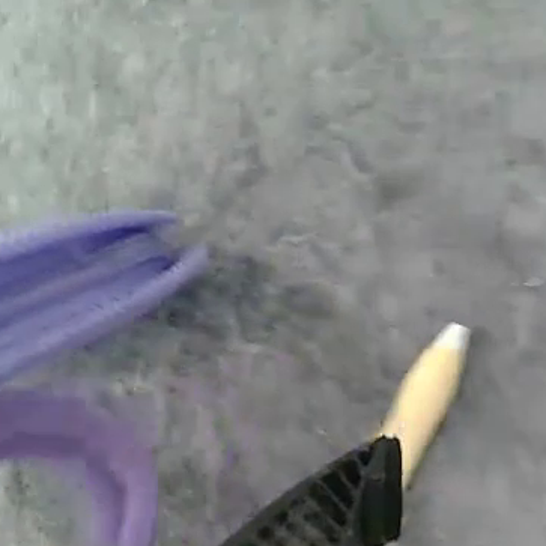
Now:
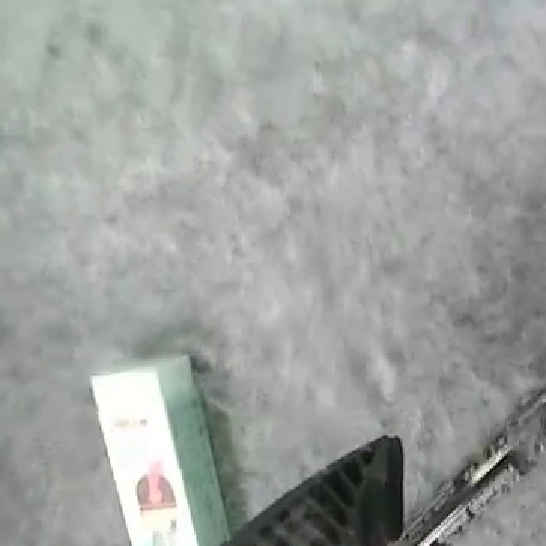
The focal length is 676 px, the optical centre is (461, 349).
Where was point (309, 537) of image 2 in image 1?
on the gripper
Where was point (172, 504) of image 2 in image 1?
out of view
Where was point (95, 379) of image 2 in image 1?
out of view
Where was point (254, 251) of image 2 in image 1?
out of view
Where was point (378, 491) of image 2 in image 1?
on the gripper
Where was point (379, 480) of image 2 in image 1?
on the gripper
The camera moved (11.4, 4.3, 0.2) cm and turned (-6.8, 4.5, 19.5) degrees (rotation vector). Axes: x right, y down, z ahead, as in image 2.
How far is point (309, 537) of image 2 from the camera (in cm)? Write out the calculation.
In image 1: it moves with the camera, so can't triangulate
Depth by eye ≈ 10.2 cm
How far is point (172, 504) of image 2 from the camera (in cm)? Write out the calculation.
In image 1: out of view, so can't triangulate
Depth by eye ≈ 15.0 cm
